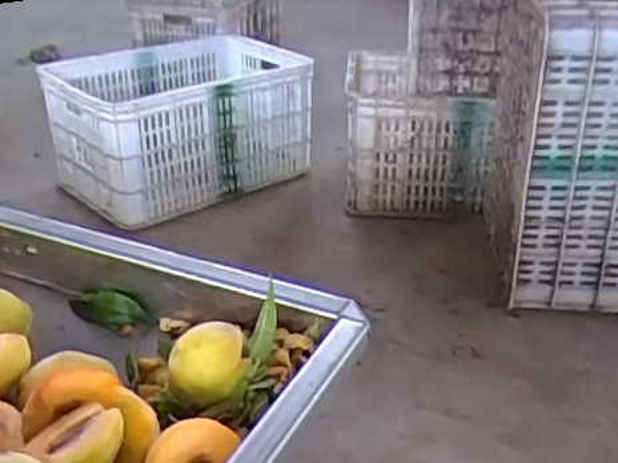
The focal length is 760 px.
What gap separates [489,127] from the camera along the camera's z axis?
1.480 meters

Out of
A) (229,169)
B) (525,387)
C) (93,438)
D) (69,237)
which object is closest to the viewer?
(93,438)

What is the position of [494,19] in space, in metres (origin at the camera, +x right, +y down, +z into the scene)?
(0.348, -0.398, 1.403)

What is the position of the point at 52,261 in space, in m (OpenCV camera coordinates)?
(-0.214, 0.025, 0.645)

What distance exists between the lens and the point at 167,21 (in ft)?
6.702

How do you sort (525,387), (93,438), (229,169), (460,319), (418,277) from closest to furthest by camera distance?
(93,438)
(525,387)
(460,319)
(418,277)
(229,169)

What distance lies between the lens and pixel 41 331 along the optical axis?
1.958ft

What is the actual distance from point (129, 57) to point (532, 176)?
3.146ft

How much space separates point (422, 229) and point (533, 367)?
460mm

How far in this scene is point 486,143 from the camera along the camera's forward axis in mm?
1526

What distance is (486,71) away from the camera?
1.485 meters

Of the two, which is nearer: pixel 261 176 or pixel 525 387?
pixel 525 387

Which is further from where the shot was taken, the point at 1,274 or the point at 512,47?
the point at 512,47

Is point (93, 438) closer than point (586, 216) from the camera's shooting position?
Yes

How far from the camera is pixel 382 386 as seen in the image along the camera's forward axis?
113.8cm

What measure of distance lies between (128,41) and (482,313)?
1533 millimetres

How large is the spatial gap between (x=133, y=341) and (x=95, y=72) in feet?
3.859

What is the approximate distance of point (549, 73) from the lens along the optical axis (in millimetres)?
1123

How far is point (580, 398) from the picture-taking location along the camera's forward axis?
3.750 ft

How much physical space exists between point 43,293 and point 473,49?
1053 millimetres

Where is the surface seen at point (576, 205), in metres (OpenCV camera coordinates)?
(0.432, -0.042, 1.205)

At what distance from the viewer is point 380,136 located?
1521mm

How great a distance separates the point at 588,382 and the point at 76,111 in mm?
1069
